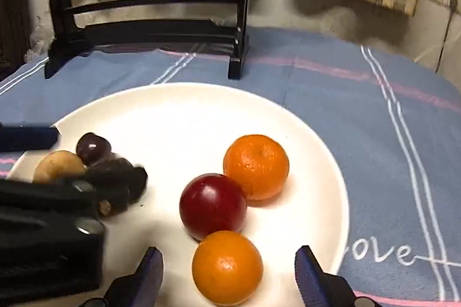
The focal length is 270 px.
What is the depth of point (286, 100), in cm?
30.3
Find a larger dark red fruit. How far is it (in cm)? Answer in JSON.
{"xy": [212, 204], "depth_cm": 15.0}
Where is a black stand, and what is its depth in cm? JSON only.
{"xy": [72, 40], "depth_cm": 40.7}
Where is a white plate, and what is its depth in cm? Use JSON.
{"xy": [178, 130], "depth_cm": 24.6}
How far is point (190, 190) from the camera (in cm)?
15.7
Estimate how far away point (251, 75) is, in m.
0.354
